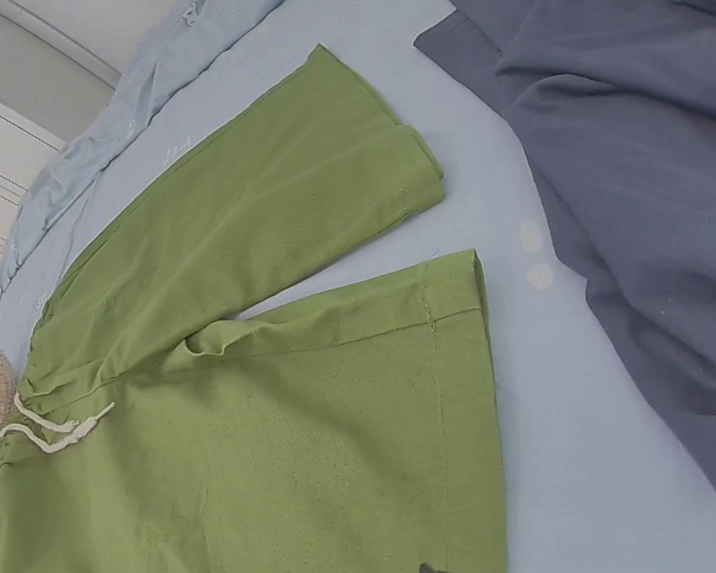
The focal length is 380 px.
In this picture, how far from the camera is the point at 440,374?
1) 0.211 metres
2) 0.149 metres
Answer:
2
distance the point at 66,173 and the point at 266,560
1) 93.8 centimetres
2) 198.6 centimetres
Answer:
1
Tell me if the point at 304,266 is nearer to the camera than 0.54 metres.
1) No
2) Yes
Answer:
2
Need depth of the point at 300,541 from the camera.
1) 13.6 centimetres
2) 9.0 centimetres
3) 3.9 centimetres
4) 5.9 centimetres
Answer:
1
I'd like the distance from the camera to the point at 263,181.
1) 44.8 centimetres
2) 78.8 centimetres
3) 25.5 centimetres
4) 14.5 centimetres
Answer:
3
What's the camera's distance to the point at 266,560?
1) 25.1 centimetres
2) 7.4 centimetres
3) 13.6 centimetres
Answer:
3
